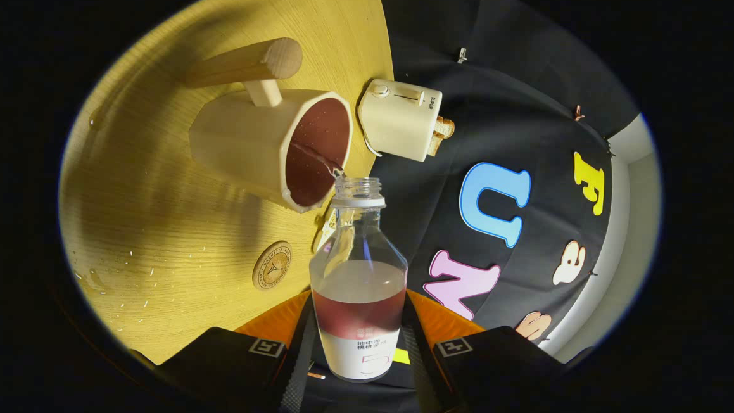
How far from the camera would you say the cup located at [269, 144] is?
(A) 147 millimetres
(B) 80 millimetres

B

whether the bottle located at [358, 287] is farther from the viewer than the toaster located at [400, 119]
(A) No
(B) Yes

A

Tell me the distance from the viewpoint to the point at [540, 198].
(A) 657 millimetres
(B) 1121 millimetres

A

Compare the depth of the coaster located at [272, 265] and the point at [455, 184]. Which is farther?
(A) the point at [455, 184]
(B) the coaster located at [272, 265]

A

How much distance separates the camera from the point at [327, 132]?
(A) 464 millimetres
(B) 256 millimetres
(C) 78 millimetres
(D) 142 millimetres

D

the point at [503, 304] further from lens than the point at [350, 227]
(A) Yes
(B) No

A

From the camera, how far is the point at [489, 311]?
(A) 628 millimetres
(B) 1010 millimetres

A

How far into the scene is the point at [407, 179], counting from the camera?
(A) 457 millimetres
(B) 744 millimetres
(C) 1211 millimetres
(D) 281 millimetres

B

